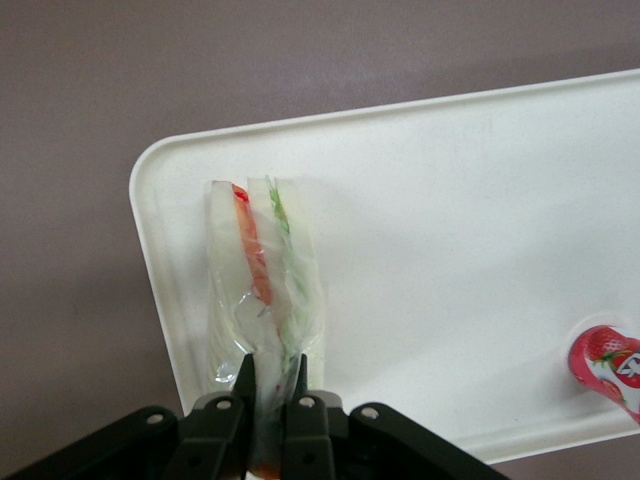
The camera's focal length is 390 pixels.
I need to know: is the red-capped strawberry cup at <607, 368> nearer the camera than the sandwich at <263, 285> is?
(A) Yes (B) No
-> B
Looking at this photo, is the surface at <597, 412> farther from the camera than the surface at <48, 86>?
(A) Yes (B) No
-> A
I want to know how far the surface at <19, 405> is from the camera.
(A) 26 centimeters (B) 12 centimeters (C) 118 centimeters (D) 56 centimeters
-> A
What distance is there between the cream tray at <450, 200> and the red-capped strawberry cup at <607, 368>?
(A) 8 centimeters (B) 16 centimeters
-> B
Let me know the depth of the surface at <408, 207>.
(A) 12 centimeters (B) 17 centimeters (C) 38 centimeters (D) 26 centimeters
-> D
